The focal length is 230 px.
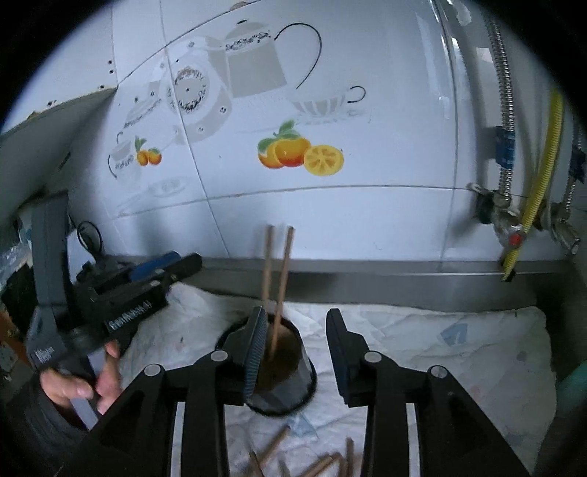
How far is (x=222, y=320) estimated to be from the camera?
15.83 inches

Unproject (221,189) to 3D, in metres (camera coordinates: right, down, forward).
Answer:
(-0.103, -0.088, 0.293)

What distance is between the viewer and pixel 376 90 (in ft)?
0.566

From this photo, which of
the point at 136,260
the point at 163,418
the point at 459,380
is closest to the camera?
the point at 163,418

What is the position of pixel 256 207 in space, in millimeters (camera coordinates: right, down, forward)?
(-51, -61, 297)

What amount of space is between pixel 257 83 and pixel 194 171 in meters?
0.153

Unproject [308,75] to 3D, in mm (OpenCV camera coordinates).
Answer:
(14, -184, 179)

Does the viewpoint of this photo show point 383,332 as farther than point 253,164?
Yes

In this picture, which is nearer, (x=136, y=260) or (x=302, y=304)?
(x=302, y=304)

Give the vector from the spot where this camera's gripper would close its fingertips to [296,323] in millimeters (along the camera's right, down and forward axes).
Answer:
(2, 81, 232)

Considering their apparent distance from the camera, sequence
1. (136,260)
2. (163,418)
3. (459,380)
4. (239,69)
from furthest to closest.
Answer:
(136,260), (459,380), (239,69), (163,418)

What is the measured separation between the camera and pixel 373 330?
1.016 feet

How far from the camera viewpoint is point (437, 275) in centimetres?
25.5

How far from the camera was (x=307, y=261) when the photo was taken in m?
0.325

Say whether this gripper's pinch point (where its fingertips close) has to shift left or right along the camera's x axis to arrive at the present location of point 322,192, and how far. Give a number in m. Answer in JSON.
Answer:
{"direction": "right", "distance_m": 0.032}

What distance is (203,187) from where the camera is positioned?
29.8cm

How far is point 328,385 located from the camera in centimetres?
27.3

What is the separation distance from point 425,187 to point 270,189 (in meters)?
0.190

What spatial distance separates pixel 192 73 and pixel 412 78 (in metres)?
0.255

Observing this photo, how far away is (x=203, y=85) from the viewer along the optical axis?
0.663 feet

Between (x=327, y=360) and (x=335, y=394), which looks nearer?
(x=335, y=394)

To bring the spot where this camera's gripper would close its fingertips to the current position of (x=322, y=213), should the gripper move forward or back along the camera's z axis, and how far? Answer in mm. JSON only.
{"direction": "forward", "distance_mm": 150}

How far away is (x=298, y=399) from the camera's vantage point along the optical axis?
0.777 ft

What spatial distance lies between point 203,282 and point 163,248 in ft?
0.403

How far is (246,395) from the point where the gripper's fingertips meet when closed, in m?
0.066

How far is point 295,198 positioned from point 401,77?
0.636ft
